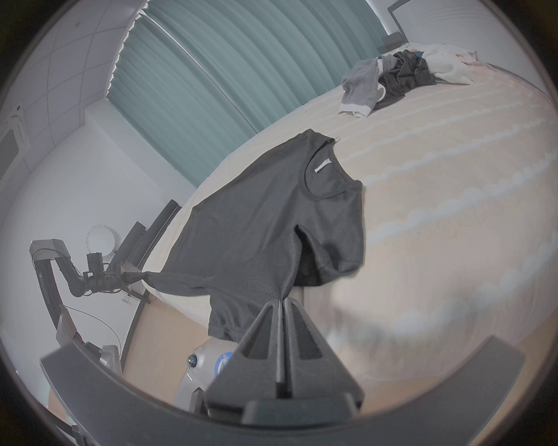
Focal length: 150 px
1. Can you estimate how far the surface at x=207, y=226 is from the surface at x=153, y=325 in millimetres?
1821 millimetres or so.
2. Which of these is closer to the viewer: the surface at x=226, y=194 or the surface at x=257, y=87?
Pretty sure it's the surface at x=226, y=194.
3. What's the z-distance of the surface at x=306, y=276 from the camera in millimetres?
It's about 118 millimetres away.
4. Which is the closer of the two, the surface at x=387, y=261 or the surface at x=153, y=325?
I'd say the surface at x=387, y=261.
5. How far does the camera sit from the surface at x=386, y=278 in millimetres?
I'd estimate 92 millimetres.
